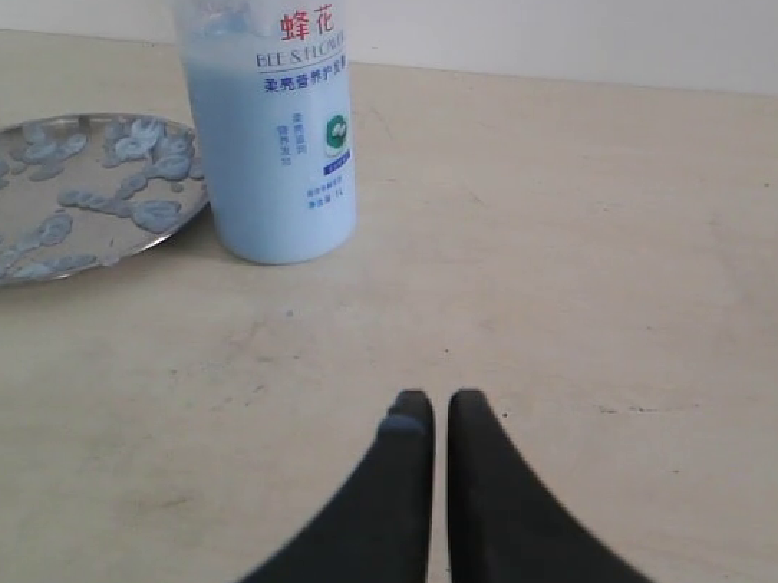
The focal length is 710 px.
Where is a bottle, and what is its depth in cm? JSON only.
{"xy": [273, 137], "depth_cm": 37.7}
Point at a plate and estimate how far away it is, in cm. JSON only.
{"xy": [101, 200], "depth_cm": 47.5}
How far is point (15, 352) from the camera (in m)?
0.355
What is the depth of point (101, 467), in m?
0.302
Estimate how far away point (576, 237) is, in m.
0.451
